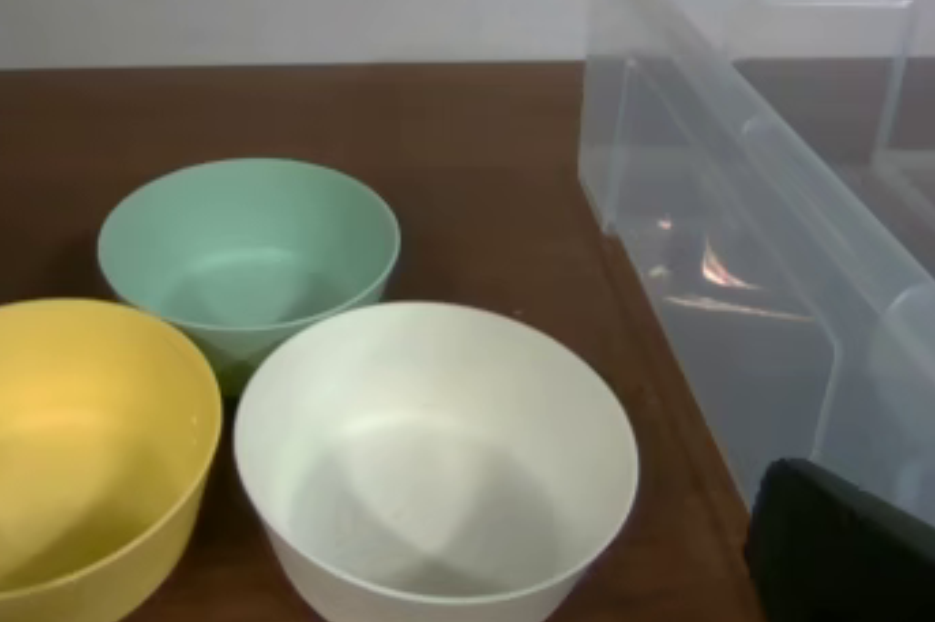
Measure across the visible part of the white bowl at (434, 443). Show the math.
Real span ≈ 11.6 cm
Opposite edges: (310, 602), (541, 332)
Apparent span = √((541 - 310)² + (602 - 332)²) = 355 px
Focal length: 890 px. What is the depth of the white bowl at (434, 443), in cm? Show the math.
Distance from the camera = focal length · real span / apparent span = 890 · 11.6 / 355 = 29.1 cm
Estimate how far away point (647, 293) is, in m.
0.40
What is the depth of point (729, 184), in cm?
27.7
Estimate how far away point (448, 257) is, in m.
0.43
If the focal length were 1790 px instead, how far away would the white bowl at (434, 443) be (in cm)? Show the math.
Distance from the camera = focal length · real span / apparent span = 1790 · 11.6 / 355 = 58.5 cm
